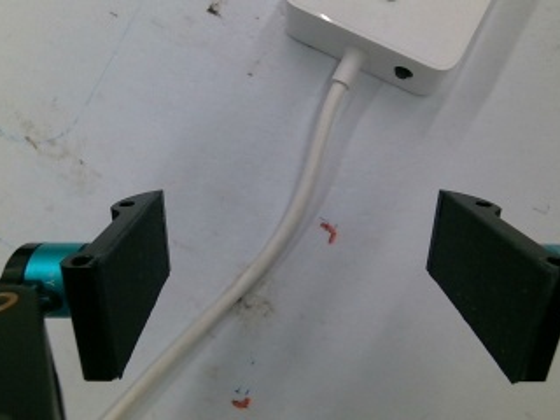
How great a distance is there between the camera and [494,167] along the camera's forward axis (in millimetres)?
190

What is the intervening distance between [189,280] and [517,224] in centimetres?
16.4

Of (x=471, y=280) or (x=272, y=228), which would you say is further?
(x=272, y=228)

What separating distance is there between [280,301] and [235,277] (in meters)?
0.026

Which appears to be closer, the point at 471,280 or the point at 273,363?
the point at 471,280

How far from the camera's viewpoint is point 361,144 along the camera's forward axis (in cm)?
19.5

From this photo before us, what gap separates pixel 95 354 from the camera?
0.074 m

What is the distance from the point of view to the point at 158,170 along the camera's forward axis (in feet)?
0.662

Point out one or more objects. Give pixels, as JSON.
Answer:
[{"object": "round white cord", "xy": [280, 237]}]

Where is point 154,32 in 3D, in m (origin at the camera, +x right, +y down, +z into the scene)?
(-0.070, -0.099, 0.209)

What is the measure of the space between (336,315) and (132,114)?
0.499 feet

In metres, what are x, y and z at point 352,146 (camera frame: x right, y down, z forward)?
(0.037, -0.033, 0.195)

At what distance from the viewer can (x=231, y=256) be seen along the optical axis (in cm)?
19.5

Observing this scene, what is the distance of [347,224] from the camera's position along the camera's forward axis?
0.192 meters

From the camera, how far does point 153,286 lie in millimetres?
96

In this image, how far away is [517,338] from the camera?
0.078m

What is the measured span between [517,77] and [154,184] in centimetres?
19.3
